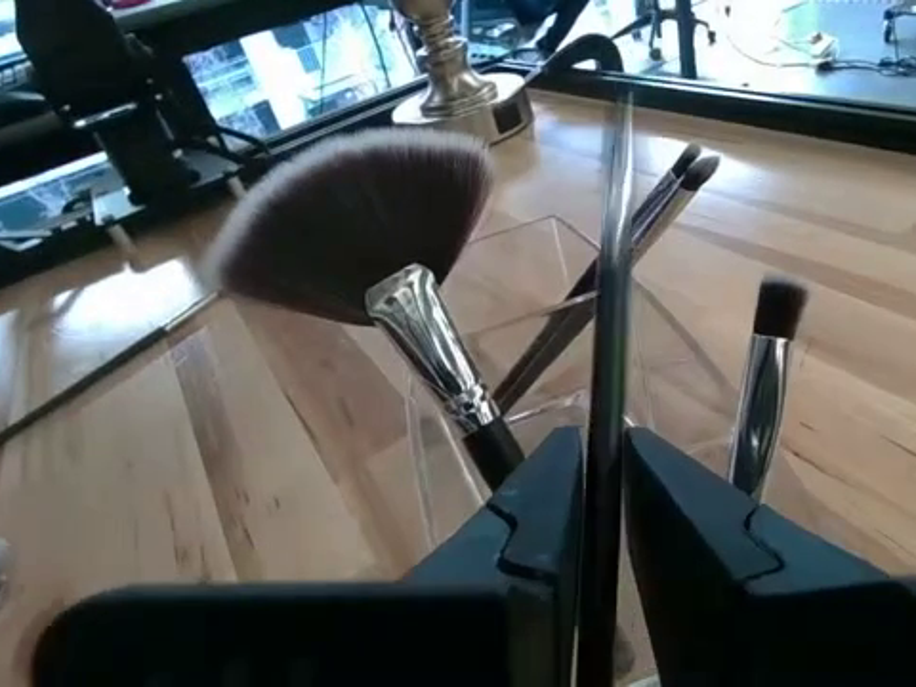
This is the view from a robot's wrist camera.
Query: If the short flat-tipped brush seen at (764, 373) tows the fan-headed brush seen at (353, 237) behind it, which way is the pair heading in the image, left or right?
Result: right
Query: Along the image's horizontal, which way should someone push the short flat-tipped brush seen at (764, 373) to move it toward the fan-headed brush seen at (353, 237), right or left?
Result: left
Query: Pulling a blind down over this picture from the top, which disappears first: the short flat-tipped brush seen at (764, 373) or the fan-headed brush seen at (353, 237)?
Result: the fan-headed brush
